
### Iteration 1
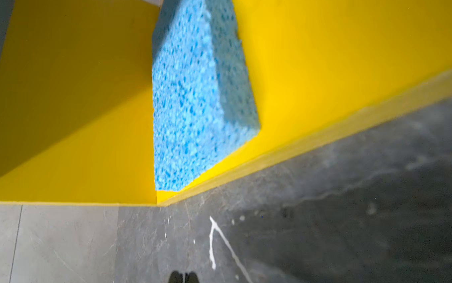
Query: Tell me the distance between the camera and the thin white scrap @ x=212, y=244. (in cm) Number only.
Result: 12
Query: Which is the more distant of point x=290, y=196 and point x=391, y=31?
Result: point x=290, y=196

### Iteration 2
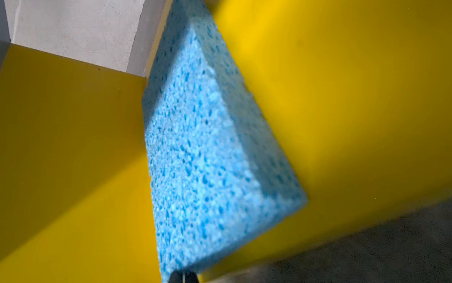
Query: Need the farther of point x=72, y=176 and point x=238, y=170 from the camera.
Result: point x=72, y=176
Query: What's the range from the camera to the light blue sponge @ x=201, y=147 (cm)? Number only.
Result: 8
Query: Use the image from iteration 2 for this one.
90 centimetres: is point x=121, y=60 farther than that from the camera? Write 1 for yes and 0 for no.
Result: 0
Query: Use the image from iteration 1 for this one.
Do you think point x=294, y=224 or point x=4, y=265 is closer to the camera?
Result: point x=294, y=224
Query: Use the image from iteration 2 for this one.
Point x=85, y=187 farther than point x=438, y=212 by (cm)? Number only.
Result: 8
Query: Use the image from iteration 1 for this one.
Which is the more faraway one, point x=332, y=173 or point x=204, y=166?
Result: point x=204, y=166
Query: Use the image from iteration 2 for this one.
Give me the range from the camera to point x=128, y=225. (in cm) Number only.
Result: 14
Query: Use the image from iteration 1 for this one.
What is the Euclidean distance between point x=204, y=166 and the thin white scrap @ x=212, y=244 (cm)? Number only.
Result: 5
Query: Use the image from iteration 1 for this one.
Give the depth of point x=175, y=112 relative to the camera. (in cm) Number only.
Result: 11
